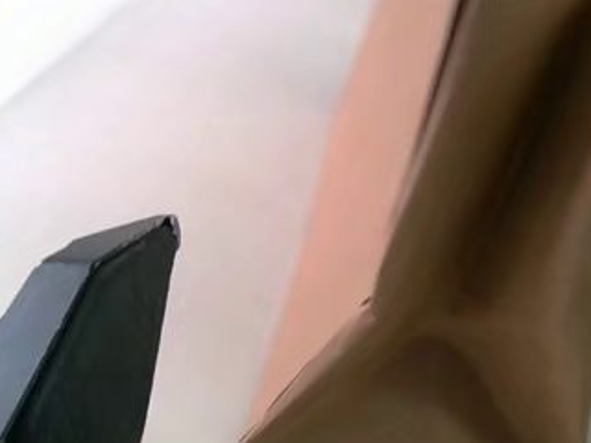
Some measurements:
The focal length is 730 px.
### Which would the camera see as farther away: the point at [512, 167] or the point at [124, 333]? Reply in plain English.
Farther: the point at [512, 167]

### Between the point at [390, 235] and the point at [165, 15], which is at greater depth? Reply in plain English.
The point at [165, 15].

### Pick the farther one: the point at [540, 305] or the point at [132, 359]. Reply in plain English.
The point at [540, 305] lies farther out.

